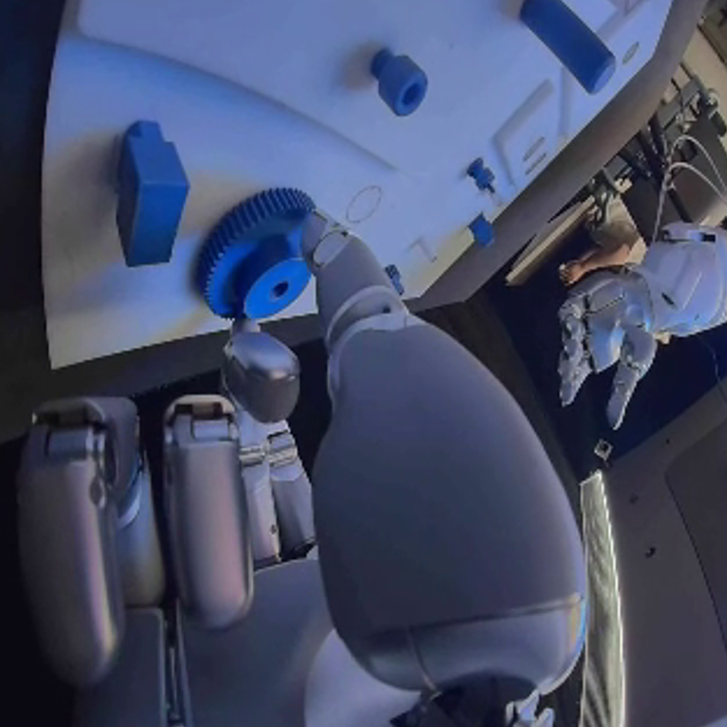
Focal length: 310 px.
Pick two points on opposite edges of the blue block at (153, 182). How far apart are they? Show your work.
Physical size ≈ 3.1 cm
Endpoints: (153, 121), (153, 263)
Apparent size = 263 - 121 = 142 px
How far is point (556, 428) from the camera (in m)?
2.134
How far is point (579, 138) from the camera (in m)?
0.260
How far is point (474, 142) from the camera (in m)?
0.168
